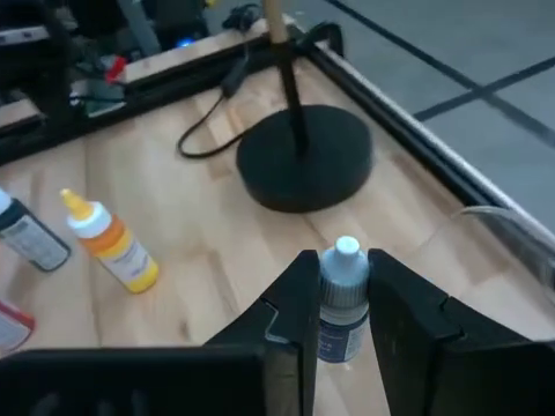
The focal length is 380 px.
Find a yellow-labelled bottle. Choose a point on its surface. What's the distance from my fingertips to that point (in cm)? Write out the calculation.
Where the fingertips would meet: pixel (350, 269), depth ≈ 10.9 cm
Yellow-labelled bottle: pixel (109, 240), depth ≈ 29.6 cm
Forward = object depth - fingertip depth = 29.6 - 10.9 = 18.7 cm
Right of the fingertips ≈ -17.2 cm
Down from the fingertips ≈ 1.0 cm
Total distance = √(forward² + right² + down²) = √(18.7² + (-17.2)² + 1.0²) = 25.4 cm
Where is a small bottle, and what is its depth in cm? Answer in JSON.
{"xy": [345, 265], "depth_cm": 9.8}
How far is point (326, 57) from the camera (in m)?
0.56
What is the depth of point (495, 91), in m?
1.87
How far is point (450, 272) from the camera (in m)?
0.32
